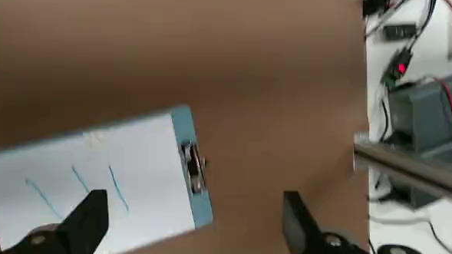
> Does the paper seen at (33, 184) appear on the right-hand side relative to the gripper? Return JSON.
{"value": false}
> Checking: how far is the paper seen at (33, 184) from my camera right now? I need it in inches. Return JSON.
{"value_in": 17.9}
